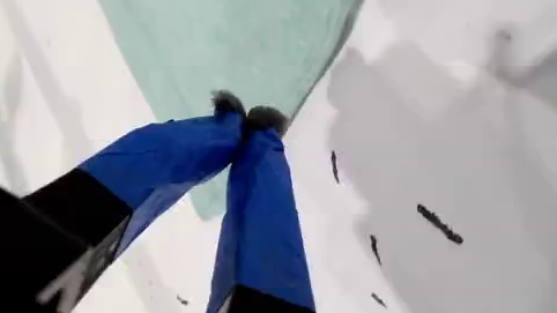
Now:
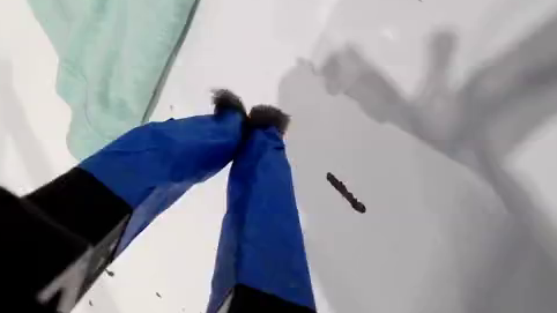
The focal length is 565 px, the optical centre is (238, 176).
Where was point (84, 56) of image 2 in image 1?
[161, 96]
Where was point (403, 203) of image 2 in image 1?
[506, 232]
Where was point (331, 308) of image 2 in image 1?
out of view
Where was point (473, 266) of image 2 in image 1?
out of view
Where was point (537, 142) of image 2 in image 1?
out of view
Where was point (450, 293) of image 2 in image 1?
out of view
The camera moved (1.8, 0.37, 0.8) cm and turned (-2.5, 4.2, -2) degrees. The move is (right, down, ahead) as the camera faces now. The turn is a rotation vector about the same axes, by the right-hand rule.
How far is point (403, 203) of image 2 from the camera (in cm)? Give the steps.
Same point in image 1: (506, 232)
Lens distortion: small
Corrected for the turn = (506, 232) rotated by (2.5, -4.2, 2) degrees = (454, 214)
Shift in x = 454 - 403 = 51 px
Pixels from centre = 454 - 238 = 216 px
Depth = (focal length × move right - pixels from centre × move ahead) / shift = (565 × 1.8 - 216 × 0.8) / 51 = (1017 - 172.8) / 51 = 844.2 / 51 = 16.6 cm
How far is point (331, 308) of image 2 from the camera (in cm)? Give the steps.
Same point in image 1: out of view, so can't triangulate
Depth ≈ 20.5 cm
